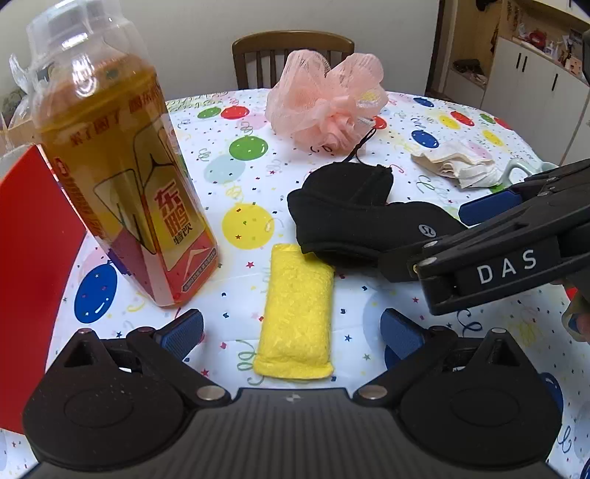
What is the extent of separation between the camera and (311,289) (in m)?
0.158

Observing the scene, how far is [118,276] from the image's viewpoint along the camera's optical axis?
18.4cm

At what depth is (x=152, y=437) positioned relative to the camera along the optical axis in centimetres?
3.9

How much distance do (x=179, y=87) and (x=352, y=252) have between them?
109.9 cm

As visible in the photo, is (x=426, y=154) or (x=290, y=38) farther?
(x=290, y=38)

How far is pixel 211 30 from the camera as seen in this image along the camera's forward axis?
2.468ft

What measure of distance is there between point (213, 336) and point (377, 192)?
0.509ft

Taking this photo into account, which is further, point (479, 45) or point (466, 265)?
point (479, 45)

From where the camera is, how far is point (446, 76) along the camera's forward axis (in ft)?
6.945

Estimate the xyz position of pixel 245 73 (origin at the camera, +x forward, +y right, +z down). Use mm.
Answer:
(887, -178, -645)

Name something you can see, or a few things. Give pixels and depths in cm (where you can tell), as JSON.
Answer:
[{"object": "red box", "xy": [29, 276]}, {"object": "yellow sponge", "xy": [297, 313], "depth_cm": 14.9}]

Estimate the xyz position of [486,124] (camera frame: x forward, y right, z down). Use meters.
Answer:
(0.363, 0.342, -0.212)

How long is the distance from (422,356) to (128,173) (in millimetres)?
128

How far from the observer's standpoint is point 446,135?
0.317 metres

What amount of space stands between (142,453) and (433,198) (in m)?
0.269

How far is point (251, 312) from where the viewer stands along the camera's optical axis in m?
0.168

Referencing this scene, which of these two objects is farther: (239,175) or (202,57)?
(202,57)

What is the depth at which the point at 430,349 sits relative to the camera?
0.075 meters
